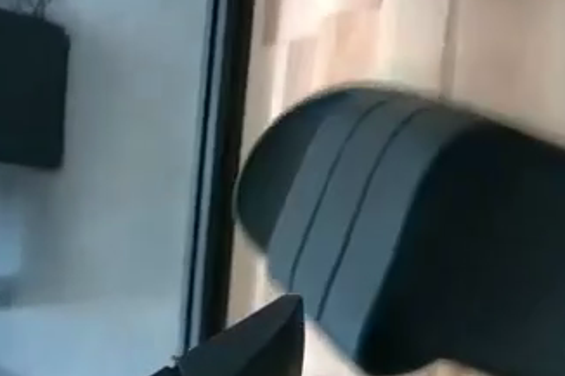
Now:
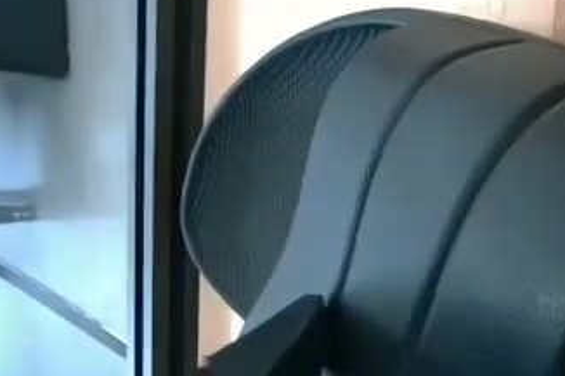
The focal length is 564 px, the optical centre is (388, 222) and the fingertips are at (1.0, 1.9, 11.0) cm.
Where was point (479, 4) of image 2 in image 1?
[399, 79]
